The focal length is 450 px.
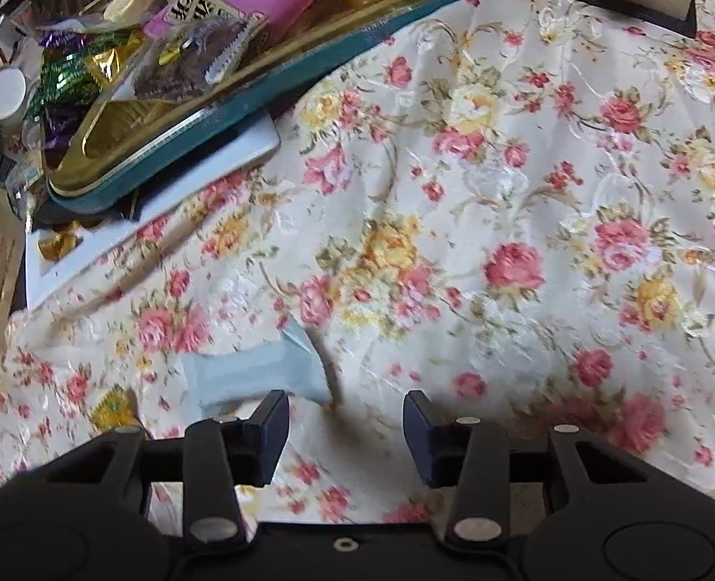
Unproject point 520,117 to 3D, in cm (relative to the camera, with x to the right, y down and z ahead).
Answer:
(8.1, -8.5, 20.1)

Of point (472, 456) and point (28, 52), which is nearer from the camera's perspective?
point (472, 456)

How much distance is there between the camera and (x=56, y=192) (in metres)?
0.223

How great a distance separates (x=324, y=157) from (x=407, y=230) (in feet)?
0.196

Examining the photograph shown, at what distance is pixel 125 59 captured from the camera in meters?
0.222

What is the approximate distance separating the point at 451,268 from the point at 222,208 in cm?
13.7

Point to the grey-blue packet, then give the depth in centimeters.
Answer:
(259, 371), 19.6 centimeters

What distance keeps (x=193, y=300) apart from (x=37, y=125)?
22.0cm

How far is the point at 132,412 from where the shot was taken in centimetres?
23.5

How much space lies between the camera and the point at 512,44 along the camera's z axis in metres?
0.214

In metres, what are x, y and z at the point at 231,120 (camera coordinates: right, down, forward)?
(-0.068, -0.092, 0.225)

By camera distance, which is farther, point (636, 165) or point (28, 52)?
point (28, 52)

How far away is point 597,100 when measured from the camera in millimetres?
198

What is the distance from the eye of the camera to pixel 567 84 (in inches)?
7.82

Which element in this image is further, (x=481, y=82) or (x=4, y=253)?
(x=4, y=253)

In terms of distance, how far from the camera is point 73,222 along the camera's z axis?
28.2 centimetres

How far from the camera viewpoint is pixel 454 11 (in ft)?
0.686

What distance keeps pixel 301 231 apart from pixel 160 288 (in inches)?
3.79
